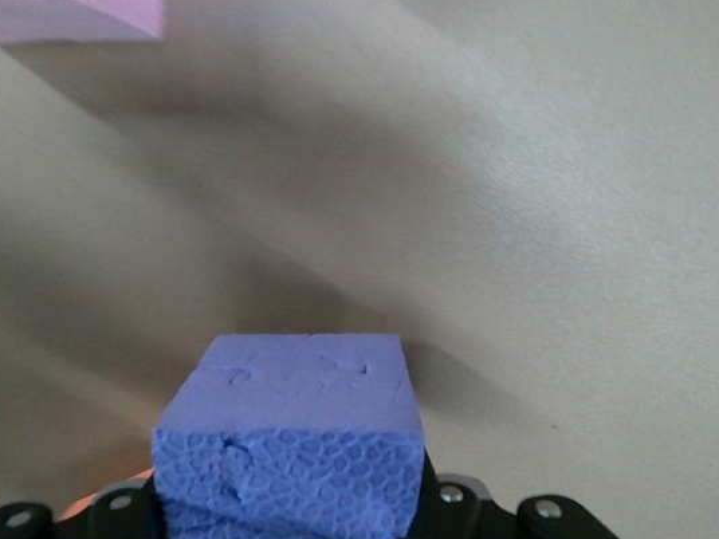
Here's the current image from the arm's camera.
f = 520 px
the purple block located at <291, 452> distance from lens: 0.109 m.
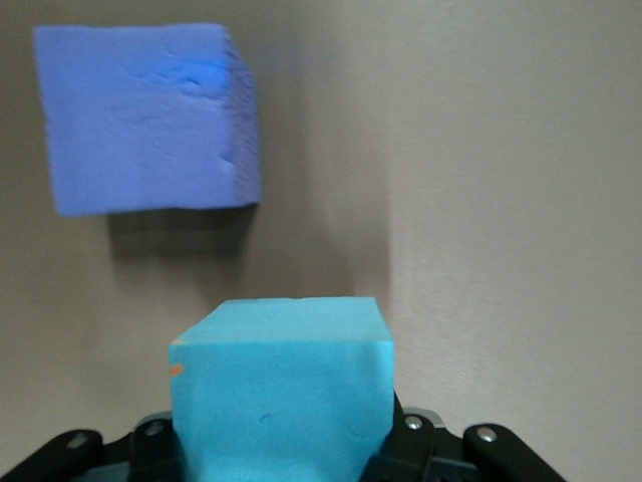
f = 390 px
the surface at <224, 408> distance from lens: 0.097 m.
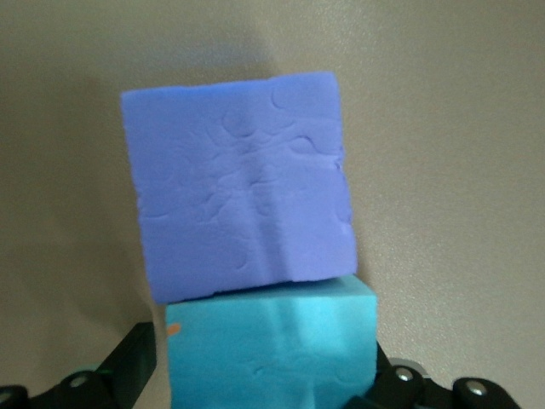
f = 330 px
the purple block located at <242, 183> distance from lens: 0.088 m.
